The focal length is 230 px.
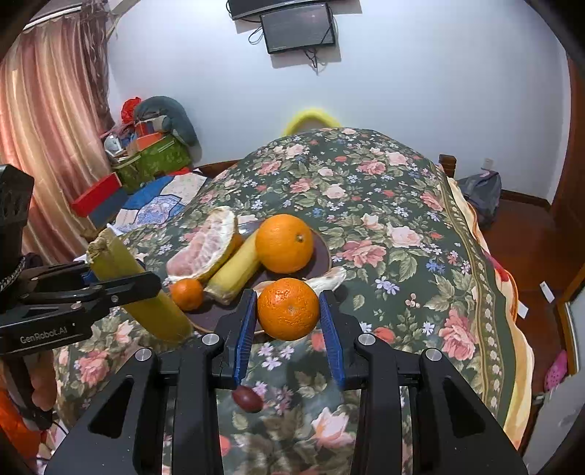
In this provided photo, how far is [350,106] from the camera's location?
3.747 ft

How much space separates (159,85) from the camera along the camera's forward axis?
1245 millimetres

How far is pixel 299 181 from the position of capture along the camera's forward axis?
45.6cm

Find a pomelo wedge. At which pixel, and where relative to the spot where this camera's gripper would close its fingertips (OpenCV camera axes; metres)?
(205, 249), offset (-0.093, -0.029, 0.118)

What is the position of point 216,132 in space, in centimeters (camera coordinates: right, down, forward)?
(-50.4, -80.6, 146.5)

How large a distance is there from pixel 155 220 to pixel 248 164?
49.9 centimetres

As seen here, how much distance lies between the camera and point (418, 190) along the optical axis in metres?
0.381

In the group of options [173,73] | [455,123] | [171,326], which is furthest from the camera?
[173,73]

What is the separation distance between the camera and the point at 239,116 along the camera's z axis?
134.7 cm

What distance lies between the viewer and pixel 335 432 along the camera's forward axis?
125mm

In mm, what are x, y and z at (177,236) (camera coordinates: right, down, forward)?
(-188, -10, 363)

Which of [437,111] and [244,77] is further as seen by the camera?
[244,77]

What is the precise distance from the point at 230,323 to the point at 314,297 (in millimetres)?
46

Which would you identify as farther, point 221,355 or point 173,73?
point 173,73

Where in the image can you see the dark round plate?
(322,256)

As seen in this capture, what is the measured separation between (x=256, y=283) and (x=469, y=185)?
131.1cm

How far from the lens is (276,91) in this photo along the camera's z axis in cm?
118.2

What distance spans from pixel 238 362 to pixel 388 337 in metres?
0.169

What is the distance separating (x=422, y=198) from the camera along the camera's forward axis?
0.360m

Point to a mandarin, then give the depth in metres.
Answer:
(288, 309), 0.105 metres
